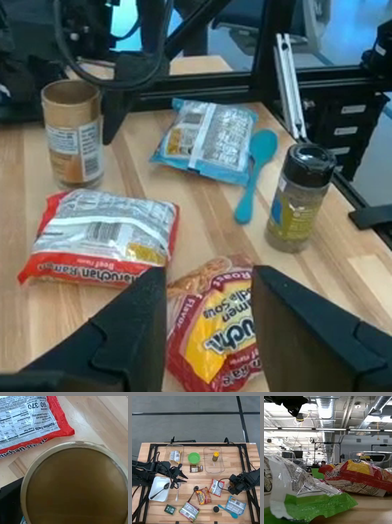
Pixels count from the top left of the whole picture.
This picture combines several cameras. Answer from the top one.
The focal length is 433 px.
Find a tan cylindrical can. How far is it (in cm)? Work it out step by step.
Position in the image: (70, 131)
Opposite edges: (46, 136), (102, 129)
Span in pixels = √((102 - 46)² + (136 - 129)²) = 56 px
True span ≈ 5.8 cm
Distance from the camera = focal length × true span / span in pixels = 433 × 5.8 / 56 = 44.8 cm
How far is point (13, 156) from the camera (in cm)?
53.8
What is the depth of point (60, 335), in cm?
35.3
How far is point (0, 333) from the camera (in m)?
0.351
